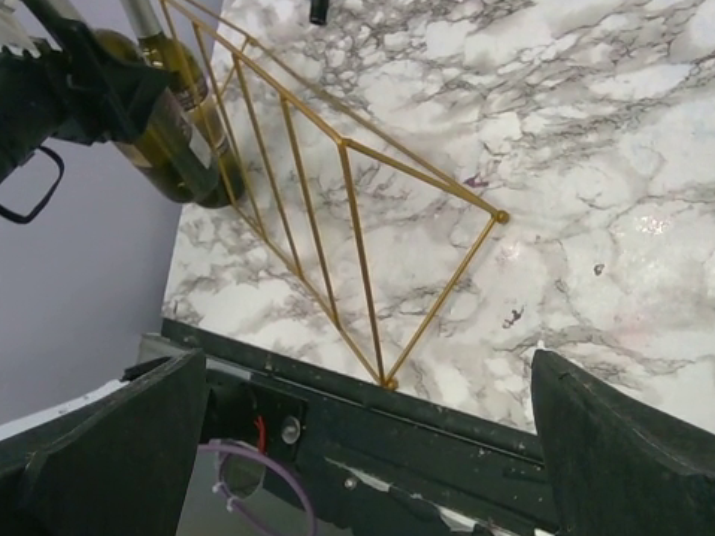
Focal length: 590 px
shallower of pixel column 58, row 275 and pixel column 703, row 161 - Pixel column 703, row 161
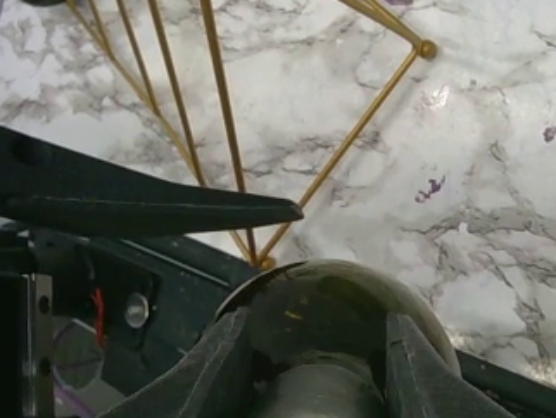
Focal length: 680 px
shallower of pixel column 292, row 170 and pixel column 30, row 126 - Pixel column 292, row 170
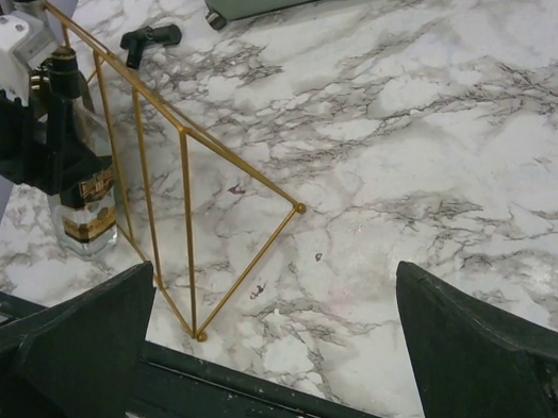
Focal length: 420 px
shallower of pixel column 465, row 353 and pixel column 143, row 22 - Pixel column 465, row 353
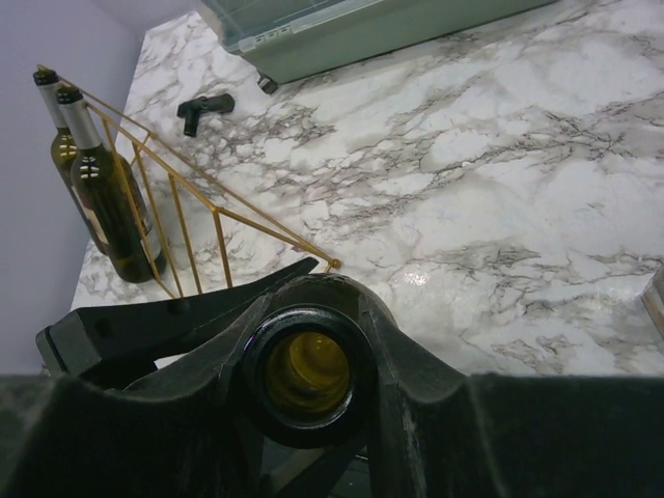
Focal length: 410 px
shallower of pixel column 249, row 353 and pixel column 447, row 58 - Pixel column 249, row 353
